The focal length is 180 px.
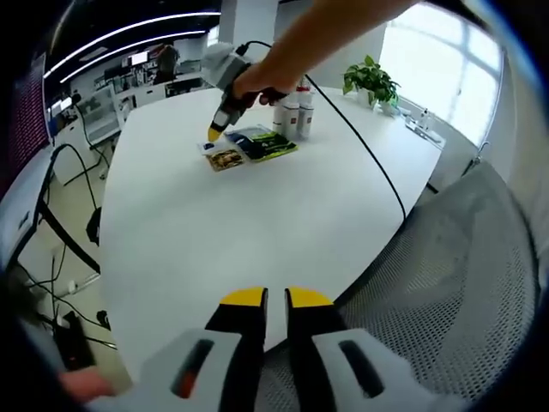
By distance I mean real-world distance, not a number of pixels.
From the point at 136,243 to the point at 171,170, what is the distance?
163 millimetres

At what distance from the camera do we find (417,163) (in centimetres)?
46.9

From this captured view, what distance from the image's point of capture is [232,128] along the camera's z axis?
1.439 ft

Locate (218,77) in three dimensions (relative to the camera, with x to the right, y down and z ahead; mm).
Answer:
(-93, -201, 219)

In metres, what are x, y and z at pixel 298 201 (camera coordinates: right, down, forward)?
(0.032, -0.008, 0.274)

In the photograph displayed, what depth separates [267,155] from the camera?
34.8 cm

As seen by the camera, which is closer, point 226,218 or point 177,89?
point 226,218

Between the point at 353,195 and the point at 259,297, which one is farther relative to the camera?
the point at 353,195

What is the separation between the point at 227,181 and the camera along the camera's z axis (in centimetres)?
28.9

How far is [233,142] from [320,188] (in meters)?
0.21

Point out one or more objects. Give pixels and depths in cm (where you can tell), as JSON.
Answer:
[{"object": "potted plant", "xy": [371, 81], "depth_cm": 80.5}, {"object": "white table", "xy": [232, 232], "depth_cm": 22.3}, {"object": "grey mesh chair", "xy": [446, 283]}, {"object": "black cable", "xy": [375, 158]}]

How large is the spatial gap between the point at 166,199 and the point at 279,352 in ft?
0.85

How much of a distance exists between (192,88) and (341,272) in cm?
290.7

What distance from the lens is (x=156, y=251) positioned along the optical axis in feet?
0.61

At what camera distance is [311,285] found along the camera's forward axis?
185 mm

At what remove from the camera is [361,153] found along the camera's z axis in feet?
1.40

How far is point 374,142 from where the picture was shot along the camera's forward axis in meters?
0.51

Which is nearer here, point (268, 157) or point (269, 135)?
point (268, 157)
